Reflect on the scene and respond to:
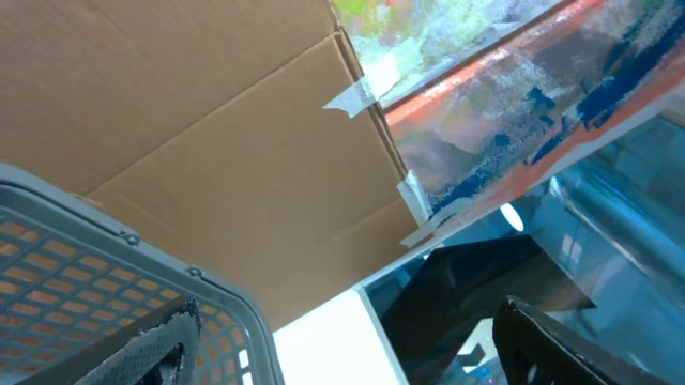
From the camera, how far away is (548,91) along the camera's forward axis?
68.3cm

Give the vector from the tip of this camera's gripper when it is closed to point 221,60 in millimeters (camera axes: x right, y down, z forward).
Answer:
(-148, -193, 320)

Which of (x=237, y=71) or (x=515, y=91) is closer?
(x=237, y=71)

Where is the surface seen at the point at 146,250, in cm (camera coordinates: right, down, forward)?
(-22.8, 6.6, 39.6)

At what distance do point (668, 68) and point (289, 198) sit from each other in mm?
889

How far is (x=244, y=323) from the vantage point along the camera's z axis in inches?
21.24

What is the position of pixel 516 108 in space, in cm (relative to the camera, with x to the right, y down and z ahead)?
(33.8, -16.7, 68.2)

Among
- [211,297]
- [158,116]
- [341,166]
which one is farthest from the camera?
[341,166]

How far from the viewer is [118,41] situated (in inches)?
14.31

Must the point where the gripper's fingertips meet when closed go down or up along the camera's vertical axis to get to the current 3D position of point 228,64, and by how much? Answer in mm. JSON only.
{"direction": "up", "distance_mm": 190}

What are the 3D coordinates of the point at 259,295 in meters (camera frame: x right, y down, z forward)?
(-0.194, 0.234, 0.789)

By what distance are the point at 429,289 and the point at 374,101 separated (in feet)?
1.949

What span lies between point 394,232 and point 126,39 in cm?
62.2

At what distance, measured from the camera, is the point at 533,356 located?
0.258 feet

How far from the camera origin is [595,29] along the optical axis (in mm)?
616

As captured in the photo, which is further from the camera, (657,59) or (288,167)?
(657,59)

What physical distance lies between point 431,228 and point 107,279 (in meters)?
0.677

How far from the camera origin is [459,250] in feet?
3.221

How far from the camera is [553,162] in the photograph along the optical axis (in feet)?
2.839

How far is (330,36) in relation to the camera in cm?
44.6

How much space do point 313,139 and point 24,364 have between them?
468 mm

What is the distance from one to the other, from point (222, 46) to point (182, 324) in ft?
1.286

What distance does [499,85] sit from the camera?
624 millimetres

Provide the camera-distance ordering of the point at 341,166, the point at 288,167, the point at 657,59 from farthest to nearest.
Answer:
the point at 657,59 > the point at 341,166 > the point at 288,167

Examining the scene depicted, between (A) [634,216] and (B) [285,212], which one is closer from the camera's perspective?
(B) [285,212]

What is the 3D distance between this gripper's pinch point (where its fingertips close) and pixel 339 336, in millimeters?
860

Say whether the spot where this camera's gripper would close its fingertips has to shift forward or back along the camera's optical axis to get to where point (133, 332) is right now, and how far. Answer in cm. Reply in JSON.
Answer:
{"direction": "back", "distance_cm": 2.4}
